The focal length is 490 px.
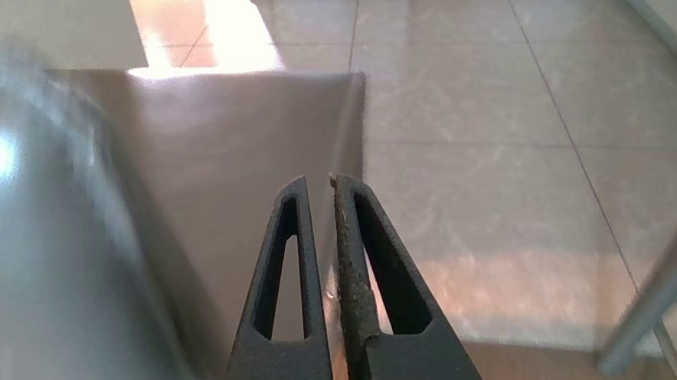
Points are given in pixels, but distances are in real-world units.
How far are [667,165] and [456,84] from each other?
0.584 metres

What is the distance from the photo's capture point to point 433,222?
1113 millimetres

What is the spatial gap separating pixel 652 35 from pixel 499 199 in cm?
103.5

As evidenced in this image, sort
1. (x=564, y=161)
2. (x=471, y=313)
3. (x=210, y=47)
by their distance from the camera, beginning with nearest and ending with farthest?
(x=471, y=313) → (x=564, y=161) → (x=210, y=47)

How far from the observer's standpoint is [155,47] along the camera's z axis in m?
1.782

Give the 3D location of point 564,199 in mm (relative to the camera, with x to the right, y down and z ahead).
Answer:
(510, 25, 1171)

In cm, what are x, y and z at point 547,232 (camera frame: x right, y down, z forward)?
(44.3, 9.2, 109.8)

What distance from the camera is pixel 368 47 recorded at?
5.726 feet

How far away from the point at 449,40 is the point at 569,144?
0.637 meters

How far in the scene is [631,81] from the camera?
1541 mm

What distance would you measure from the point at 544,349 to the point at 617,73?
3.461 ft

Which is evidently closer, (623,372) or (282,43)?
(623,372)

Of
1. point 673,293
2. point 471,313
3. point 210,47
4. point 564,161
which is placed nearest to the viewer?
point 673,293

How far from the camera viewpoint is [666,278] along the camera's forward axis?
0.692 meters

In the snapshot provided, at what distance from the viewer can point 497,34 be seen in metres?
1.799

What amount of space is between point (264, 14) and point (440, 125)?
96.2cm

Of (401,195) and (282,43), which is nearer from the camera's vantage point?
(401,195)

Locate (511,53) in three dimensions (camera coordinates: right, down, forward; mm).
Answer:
(561, -447, 1693)

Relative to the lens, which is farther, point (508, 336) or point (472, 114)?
point (472, 114)

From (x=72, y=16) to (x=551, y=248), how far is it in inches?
40.81

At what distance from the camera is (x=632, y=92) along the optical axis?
58.99 inches

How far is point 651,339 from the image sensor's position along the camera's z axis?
0.902 meters

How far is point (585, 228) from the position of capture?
3.628 feet
